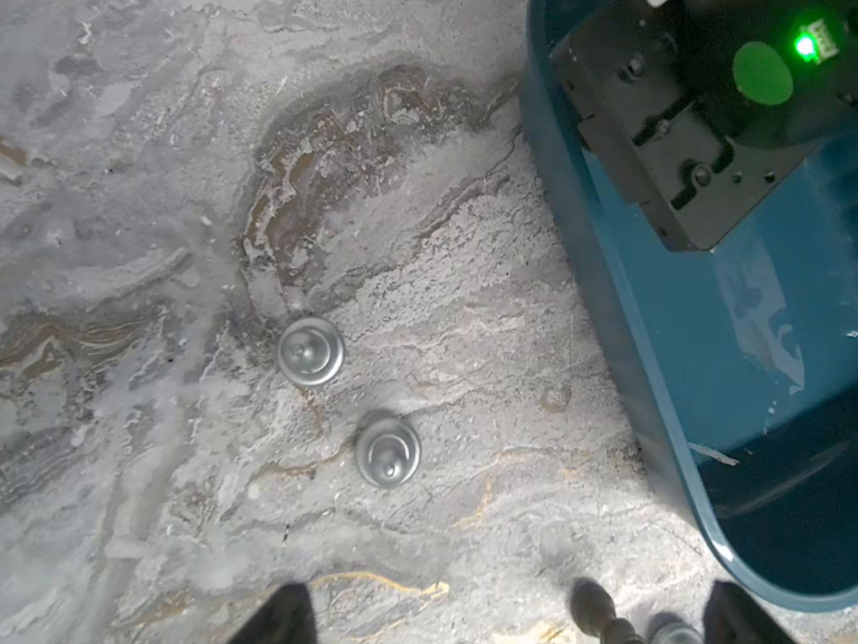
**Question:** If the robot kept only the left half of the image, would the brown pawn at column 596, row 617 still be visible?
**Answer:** no

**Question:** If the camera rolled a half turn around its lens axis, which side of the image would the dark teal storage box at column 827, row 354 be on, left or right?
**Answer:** left

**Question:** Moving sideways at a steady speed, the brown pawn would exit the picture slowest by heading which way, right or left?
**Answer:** left

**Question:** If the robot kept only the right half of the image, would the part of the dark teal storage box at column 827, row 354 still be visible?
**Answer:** yes

